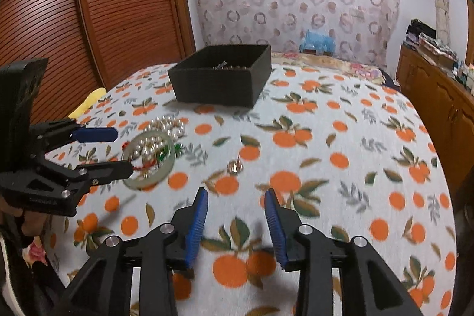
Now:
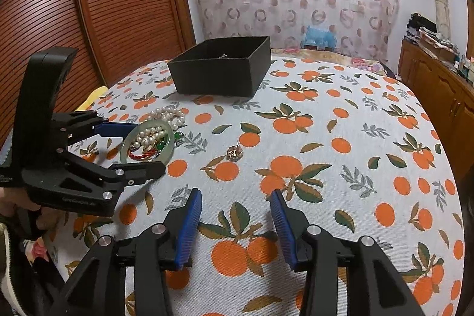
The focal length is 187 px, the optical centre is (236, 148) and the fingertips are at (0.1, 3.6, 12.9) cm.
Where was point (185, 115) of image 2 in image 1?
[184, 125]
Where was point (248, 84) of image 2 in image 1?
[248, 95]
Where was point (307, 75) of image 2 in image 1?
[307, 85]
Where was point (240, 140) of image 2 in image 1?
[240, 154]
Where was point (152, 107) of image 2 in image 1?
[151, 115]
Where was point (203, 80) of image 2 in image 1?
[203, 90]
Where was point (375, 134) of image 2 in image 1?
[373, 149]
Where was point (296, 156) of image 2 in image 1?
[295, 171]
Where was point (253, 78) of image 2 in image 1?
[253, 88]
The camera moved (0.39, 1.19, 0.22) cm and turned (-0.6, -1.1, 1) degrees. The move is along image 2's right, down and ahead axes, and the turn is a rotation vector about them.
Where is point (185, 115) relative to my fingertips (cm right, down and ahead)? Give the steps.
In image 1: (184, 125)
Lens distortion: small
Corrected for the turn = (184, 125) rotated by (0.6, 1.1, -1) degrees = (187, 124)
Parallax in y = 124 - 115 = 9 px, too small to triangulate
Depth by eye: about 23.7 cm
Right of the camera: about -6.7 cm
Down from the camera: about -4.3 cm
Offset = (right, down, depth) - fingertips = (-6.7, -4.3, 23.7) - (0.1, 3.6, 12.9) = (-6.8, -7.9, 10.8) cm
Is that point where the fingertips would close? no
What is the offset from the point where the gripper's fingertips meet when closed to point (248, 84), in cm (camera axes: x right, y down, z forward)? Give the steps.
In image 1: (248, 95)
Lens distortion: small
Corrected for the turn = (248, 95) rotated by (0.6, 1.1, -1) degrees = (251, 93)
Parallax in y = 93 - 84 = 9 px, too small to triangulate
Depth by eye: about 23.0 cm
Right of the camera: about 1.5 cm
Down from the camera: about -8.2 cm
Offset = (right, down, depth) - fingertips = (1.5, -8.2, 23.0) - (0.1, 3.6, 12.9) = (1.4, -11.8, 10.1) cm
Is that point where the fingertips would close? no
